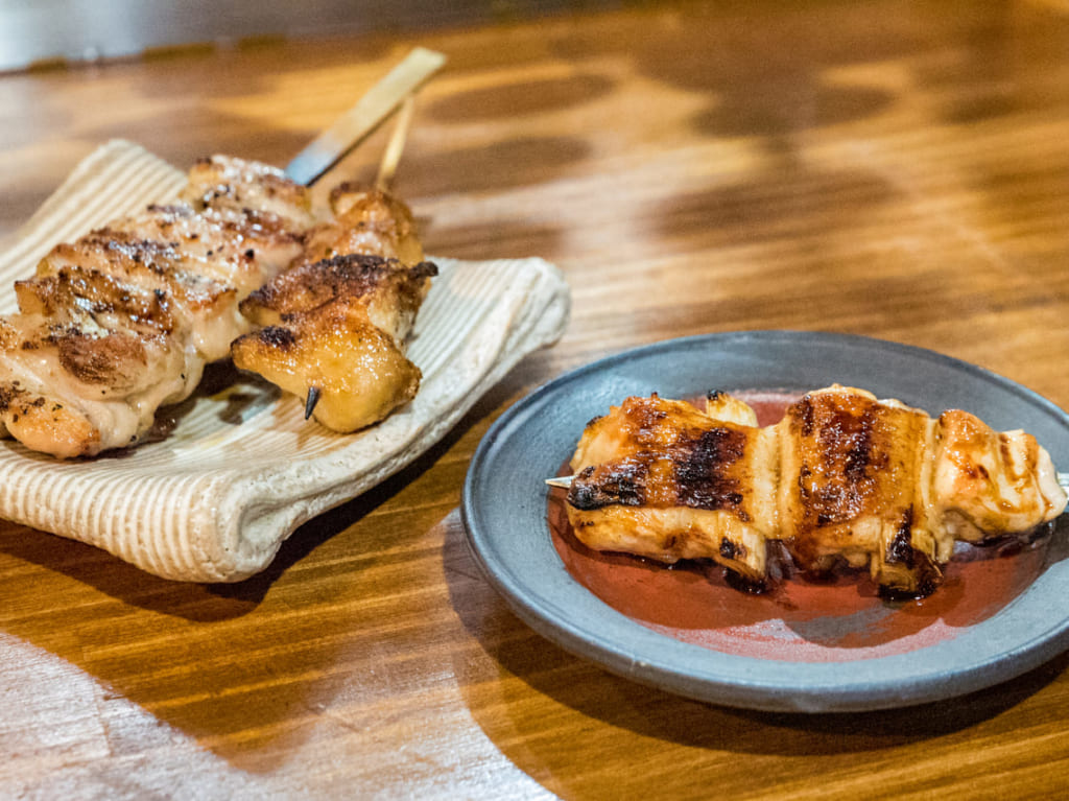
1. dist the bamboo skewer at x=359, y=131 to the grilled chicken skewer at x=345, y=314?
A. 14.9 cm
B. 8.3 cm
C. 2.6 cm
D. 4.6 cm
A
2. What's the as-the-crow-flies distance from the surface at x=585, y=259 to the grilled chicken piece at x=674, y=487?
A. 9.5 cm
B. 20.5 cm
B
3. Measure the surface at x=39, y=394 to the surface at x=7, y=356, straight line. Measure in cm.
1.3 cm.
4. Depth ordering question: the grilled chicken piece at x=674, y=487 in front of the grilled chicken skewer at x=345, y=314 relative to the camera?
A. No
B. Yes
B
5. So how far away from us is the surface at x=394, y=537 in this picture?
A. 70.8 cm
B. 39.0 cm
B
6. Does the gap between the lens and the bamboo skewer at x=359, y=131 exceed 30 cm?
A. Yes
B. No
A
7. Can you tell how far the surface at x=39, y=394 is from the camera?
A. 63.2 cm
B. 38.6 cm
B
